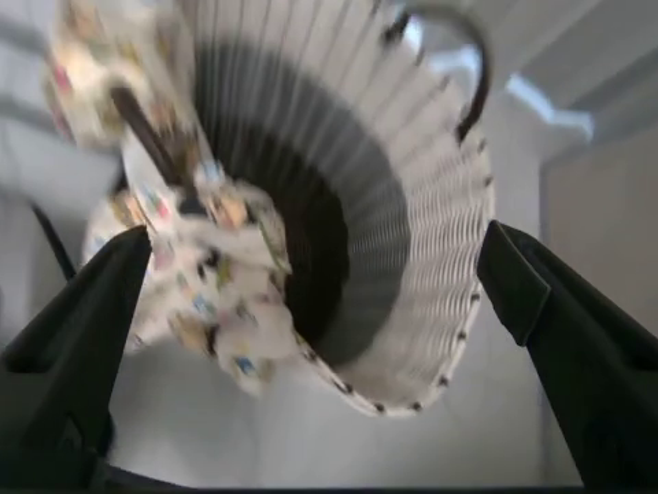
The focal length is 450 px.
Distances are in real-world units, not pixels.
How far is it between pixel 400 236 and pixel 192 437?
1.473ft

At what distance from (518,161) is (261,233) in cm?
108.9

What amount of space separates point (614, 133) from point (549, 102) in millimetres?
176

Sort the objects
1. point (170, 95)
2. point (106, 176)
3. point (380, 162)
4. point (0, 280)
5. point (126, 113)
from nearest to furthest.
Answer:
point (126, 113)
point (170, 95)
point (0, 280)
point (380, 162)
point (106, 176)

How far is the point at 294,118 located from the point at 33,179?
1.516 ft

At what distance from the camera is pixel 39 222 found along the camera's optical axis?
49.1 cm

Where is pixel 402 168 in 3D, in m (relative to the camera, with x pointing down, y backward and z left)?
(-0.102, -0.592, -0.092)

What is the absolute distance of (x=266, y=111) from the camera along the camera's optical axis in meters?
0.702

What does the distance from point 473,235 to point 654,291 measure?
0.633 m

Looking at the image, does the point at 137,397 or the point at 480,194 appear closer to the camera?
the point at 480,194

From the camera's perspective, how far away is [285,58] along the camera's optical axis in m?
0.609

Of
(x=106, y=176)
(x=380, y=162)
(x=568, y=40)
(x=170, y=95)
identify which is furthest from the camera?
(x=568, y=40)

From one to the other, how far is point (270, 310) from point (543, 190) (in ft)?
3.515

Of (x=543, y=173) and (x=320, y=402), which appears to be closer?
(x=320, y=402)

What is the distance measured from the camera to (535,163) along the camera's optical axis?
1.233 m

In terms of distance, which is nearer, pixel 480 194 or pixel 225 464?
pixel 480 194

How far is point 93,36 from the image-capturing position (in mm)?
303

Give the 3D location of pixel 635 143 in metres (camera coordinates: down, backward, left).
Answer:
(-0.228, -1.053, -0.669)

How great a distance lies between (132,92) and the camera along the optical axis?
315mm

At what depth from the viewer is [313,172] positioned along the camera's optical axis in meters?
0.744

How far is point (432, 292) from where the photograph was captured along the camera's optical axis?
50.4 centimetres

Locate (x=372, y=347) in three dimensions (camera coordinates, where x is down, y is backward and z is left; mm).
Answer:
(119, -535, -49)

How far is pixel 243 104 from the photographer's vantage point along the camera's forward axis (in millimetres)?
702
